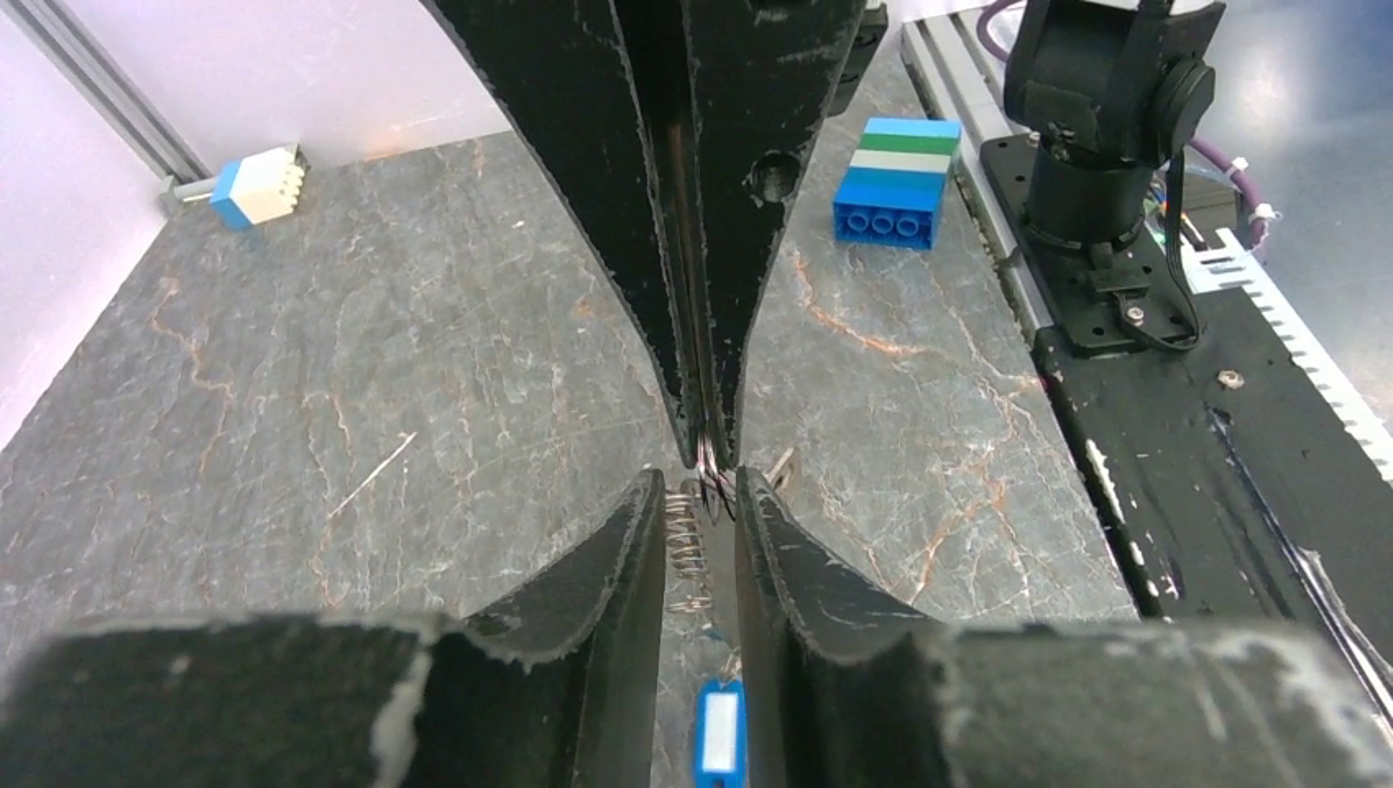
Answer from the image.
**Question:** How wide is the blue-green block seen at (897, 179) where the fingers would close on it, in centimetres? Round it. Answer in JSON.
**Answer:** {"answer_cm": 6}

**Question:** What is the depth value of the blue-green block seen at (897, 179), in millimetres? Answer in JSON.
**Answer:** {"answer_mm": 456}

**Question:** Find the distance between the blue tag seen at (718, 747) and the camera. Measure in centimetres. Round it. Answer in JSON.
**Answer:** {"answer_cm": 28}

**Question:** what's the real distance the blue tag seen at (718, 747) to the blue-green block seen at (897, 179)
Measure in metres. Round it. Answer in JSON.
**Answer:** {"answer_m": 0.35}

